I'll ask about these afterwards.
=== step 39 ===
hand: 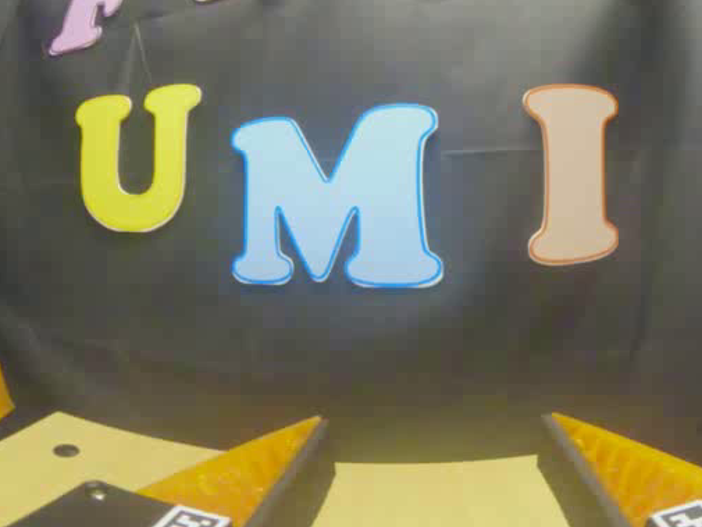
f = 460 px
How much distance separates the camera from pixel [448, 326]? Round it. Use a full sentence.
The depth of pixel [448, 326] is 64 centimetres.

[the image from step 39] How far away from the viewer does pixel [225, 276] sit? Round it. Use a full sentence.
Pixel [225, 276] sits 72 centimetres from the camera.

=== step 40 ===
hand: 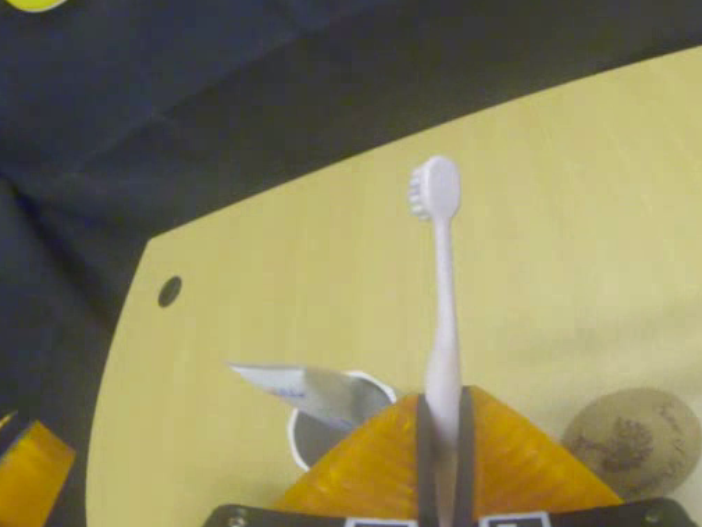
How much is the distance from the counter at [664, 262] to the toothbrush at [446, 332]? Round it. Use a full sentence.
Going straight from the counter at [664, 262] to the toothbrush at [446, 332] covers 24 centimetres.

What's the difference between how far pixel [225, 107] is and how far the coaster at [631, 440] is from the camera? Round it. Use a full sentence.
Relative to the camera, pixel [225, 107] is deeper than the coaster at [631, 440] by 36 centimetres.

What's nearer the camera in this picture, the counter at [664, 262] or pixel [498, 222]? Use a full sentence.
Depth-wise, of the counter at [664, 262] and pixel [498, 222], the nearer is the counter at [664, 262].

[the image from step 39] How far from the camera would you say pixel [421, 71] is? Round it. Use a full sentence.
Pixel [421, 71] sits 61 centimetres from the camera.

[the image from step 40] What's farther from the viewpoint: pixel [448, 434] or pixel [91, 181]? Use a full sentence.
Checking pixel [448, 434] against pixel [91, 181], the farther from the camera turns out to be pixel [91, 181].

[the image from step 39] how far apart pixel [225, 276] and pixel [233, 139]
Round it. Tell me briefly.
Straight-line distance, pixel [225, 276] to pixel [233, 139]: 24 centimetres.

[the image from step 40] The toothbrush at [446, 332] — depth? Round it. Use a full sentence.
From where the picture was taken, the toothbrush at [446, 332] is about 15 centimetres away.

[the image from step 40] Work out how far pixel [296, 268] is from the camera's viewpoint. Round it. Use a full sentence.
Measured from the camera, pixel [296, 268] is 53 centimetres away.

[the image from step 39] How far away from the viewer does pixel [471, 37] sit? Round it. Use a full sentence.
Looking through the camera, pixel [471, 37] is about 59 centimetres away.

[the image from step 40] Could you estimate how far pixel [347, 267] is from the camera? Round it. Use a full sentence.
Measured from the camera, pixel [347, 267] is 48 centimetres away.

